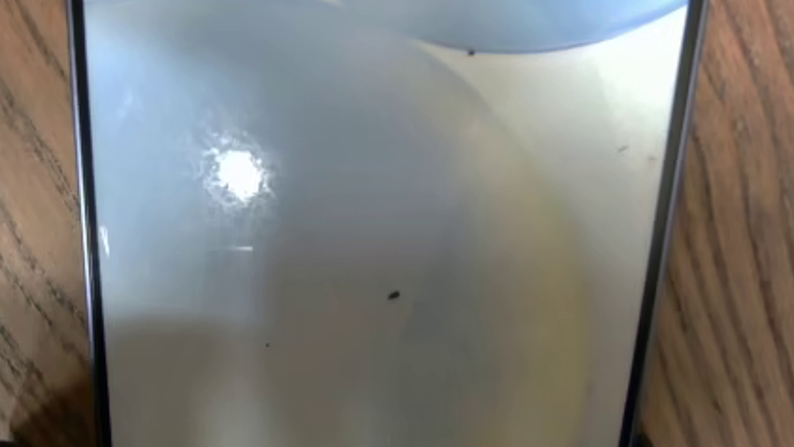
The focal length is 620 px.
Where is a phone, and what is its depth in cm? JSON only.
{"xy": [383, 91], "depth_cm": 7.5}
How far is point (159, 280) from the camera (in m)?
0.082
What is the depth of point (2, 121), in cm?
8.8
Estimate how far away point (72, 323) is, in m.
0.094
